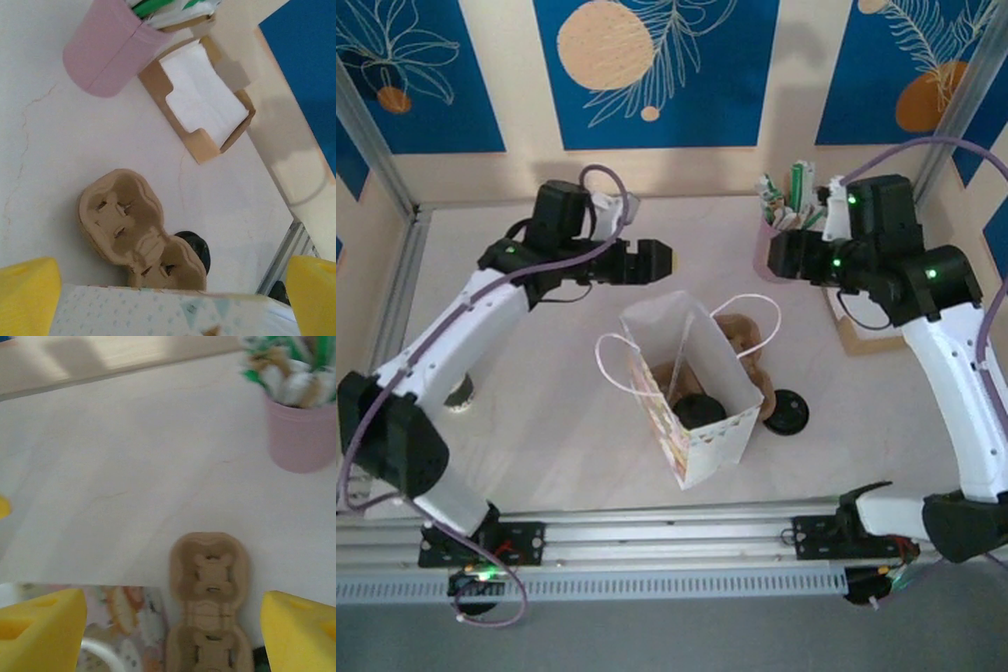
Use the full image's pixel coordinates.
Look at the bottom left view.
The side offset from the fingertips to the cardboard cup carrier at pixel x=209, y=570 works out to 0.055 metres to the right.
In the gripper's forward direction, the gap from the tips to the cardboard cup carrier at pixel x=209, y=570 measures 0.249 metres.
